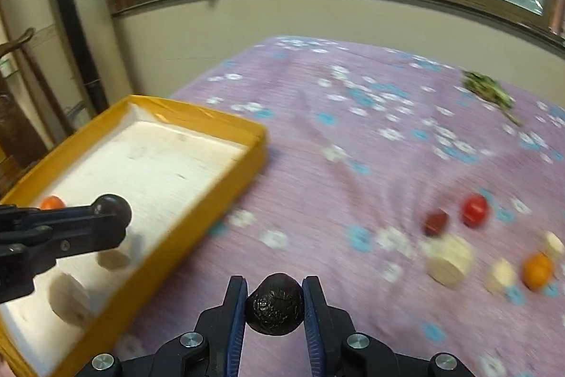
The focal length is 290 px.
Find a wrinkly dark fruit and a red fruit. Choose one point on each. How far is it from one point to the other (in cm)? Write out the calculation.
Wrinkly dark fruit: at (274, 305), depth ≈ 10.8 cm
Red fruit: at (476, 209), depth ≈ 21.1 cm
Gap in the image plane ≈ 18.1 cm
Depth gap = 21.1 - 10.8 = 10.3 cm
Distance = √(gap in the image plane² + depth gap²) = √(18.1² + 10.3²) = 20.8 cm
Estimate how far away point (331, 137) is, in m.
0.330
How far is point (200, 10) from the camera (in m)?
1.272
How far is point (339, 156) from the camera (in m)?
0.299
